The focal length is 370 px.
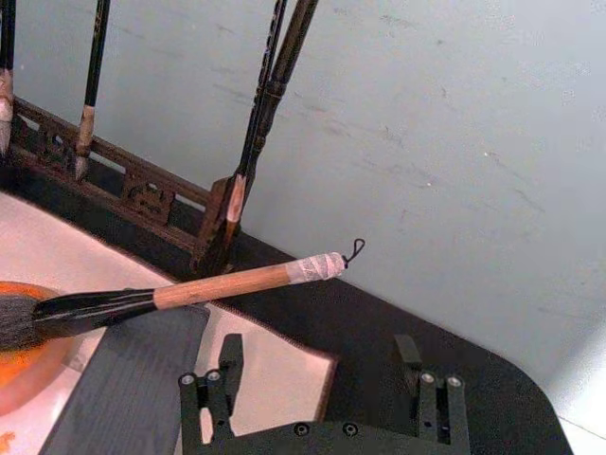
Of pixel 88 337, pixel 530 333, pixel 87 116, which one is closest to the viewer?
pixel 88 337

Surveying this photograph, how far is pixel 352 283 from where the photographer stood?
18.85 inches

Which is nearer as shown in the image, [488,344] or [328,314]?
[328,314]

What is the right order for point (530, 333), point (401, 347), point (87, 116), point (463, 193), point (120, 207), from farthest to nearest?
1. point (530, 333)
2. point (463, 193)
3. point (120, 207)
4. point (87, 116)
5. point (401, 347)

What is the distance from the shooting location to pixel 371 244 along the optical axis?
45.3cm

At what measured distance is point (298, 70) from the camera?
407 mm

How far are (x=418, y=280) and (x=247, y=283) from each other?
0.969 feet

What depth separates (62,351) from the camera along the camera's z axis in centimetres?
24.0

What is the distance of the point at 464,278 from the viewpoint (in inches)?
17.25

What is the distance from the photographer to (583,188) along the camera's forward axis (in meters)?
0.372

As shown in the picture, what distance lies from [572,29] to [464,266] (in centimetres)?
25.0

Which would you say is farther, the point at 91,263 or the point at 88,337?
the point at 91,263

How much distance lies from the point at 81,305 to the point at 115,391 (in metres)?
0.058

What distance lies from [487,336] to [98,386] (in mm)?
429

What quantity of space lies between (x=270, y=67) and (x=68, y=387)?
24.4 cm

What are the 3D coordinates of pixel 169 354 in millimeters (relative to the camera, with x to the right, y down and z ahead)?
(-80, 77, 226)

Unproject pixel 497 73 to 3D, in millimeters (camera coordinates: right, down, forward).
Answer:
(190, -149, 357)

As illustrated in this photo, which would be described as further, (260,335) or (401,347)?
(260,335)

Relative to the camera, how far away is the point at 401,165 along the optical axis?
1.353 feet

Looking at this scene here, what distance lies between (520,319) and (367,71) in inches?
13.22

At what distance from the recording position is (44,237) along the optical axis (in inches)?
13.53

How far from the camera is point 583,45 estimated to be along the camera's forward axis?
1.089ft

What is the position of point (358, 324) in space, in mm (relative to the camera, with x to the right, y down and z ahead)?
(62, 104, 401)
